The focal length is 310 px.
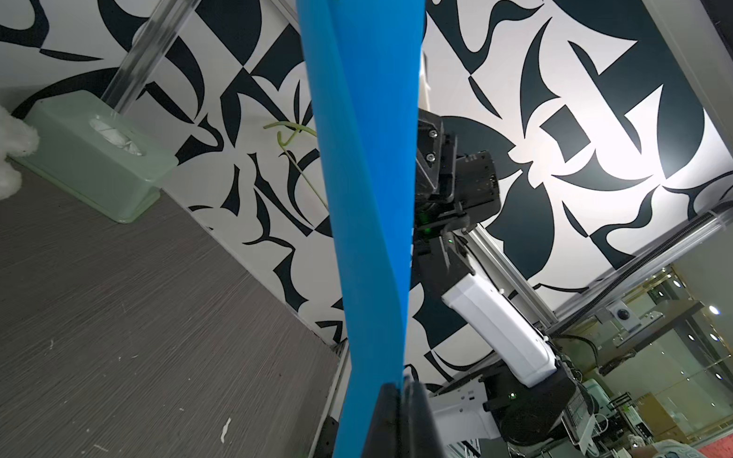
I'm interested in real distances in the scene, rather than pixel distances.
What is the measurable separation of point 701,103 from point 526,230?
0.39 meters

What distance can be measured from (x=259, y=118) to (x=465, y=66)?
1.486 feet

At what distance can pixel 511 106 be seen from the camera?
2.021ft

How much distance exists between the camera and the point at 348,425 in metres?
0.12

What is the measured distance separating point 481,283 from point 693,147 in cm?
61.1

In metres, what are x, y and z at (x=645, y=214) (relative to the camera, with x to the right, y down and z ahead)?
(0.606, -0.030, 0.625)

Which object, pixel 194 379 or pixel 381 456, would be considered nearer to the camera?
pixel 381 456

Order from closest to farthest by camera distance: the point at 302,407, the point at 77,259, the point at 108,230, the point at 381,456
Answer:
1. the point at 381,456
2. the point at 77,259
3. the point at 108,230
4. the point at 302,407

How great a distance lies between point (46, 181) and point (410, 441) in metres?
0.73

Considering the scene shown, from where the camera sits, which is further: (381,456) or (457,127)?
(457,127)

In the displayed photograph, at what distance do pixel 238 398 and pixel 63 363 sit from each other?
9.37 inches

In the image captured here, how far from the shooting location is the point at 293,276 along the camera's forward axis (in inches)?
32.54

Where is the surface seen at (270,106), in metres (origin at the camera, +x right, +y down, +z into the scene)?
(-0.206, -0.251, 0.703)

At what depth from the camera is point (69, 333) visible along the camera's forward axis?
1.514 ft

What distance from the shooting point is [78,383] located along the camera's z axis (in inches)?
17.19

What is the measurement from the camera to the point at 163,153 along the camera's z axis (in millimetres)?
655

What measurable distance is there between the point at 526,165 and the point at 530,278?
255 millimetres

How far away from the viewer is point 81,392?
1.422ft

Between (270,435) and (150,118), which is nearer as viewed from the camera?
(270,435)

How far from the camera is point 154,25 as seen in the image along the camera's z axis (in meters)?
0.67

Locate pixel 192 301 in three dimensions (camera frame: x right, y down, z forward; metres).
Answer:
(-0.319, 0.126, 0.618)

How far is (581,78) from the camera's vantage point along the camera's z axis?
578 mm

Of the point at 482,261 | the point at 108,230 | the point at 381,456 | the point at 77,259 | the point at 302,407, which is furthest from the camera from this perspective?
the point at 482,261
